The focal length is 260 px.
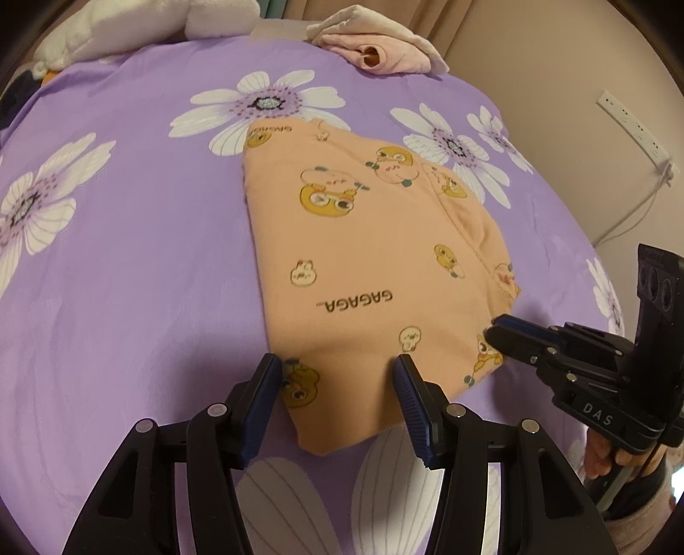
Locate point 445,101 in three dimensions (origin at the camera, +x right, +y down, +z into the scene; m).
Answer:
(0.230, -0.421, 0.431)

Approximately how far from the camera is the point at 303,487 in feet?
0.318

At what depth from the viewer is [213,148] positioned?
0.661 feet

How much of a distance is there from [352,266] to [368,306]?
0.023 metres

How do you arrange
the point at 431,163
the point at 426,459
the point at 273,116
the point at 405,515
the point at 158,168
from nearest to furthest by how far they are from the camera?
the point at 426,459 → the point at 405,515 → the point at 158,168 → the point at 431,163 → the point at 273,116

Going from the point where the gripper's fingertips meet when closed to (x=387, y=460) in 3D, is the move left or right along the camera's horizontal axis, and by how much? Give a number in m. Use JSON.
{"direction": "right", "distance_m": 0.024}

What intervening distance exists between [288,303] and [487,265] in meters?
0.145

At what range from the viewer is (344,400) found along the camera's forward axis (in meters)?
0.107

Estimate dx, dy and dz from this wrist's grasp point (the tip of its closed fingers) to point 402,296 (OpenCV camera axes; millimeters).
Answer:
(32, -33, 2)

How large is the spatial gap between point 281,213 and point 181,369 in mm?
100

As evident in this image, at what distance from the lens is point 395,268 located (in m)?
0.140

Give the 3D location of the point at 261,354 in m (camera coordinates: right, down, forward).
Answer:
(-0.040, 0.031, 0.126)

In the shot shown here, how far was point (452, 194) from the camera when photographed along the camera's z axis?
198mm

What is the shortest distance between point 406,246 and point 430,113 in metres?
0.394

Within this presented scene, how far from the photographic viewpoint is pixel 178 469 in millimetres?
83

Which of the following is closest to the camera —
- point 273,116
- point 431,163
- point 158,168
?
point 158,168

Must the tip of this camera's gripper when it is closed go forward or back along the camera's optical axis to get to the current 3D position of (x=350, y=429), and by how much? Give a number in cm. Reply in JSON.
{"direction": "back", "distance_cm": 2.7}

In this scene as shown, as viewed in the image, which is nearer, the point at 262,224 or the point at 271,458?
the point at 271,458

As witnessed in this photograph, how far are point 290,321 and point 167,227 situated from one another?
115 mm

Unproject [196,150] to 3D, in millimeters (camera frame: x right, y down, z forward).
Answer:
(-136, -135, 195)

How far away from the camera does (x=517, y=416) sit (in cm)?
14.5

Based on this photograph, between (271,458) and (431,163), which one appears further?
(431,163)

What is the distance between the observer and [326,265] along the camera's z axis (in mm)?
131

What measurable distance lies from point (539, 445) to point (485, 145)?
0.563m

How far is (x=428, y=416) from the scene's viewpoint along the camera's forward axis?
0.074m

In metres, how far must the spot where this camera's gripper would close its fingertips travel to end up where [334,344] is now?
0.019
